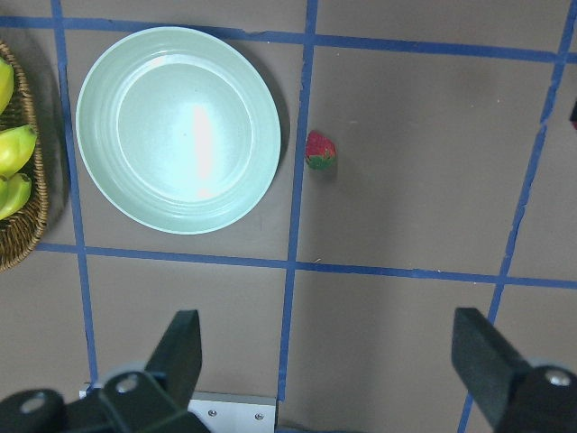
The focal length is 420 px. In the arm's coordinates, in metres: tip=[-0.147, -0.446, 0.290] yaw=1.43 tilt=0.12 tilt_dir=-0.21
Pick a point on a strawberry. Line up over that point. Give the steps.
Strawberry: at (321, 149)
Where the gripper would land: (315, 168)
Error right in the picture ≈ 0.005 m
Error up in the picture ≈ 0.020 m
Picture right, in the arm's axes = (cos(yaw), sin(yaw)) = (cos(1.43), sin(1.43)) = (0.140, 0.990)
Picture up, in the arm's axes = (-sin(yaw), cos(yaw)) = (-0.990, 0.140)
Move = error right × picture right + error up × picture up = 0.005 × (0.140, 0.990) + 0.020 × (-0.990, 0.140) = (-0.019, 0.008) m
Target = tip + move = (-0.147, -0.446) + (-0.019, 0.008) = (-0.166, -0.438) m
Distance to move = √((-0.019)² + 0.008²) = 0.021 m
Lined up before moving (within 0.02 m)? 0.021 ≥ 0.02, so no
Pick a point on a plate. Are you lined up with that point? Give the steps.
Plate: at (178, 130)
Where the gripper would land: (315, 168)
Error right in the picture ≈ -0.136 m
Error up in the picture ≈ 0.037 m
Picture right, in the arm's axes = (cos(yaw), sin(yaw)) = (cos(1.43), sin(1.43)) = (0.140, 0.990)
Picture up, in the arm's axes = (-sin(yaw), cos(yaw)) = (-0.990, 0.140)
Move = error right × picture right + error up × picture up = -0.136 × (0.140, 0.990) + 0.037 × (-0.990, 0.140) = (-0.056, -0.129) m
Target = tip + move = (-0.147, -0.446) + (-0.056, -0.129) = (-0.203, -0.575) m
Distance to move = √((-0.056)² + (-0.129)²) = 0.141 m
Lined up (within 0.02 m)? 0.141 ≥ 0.02, so no
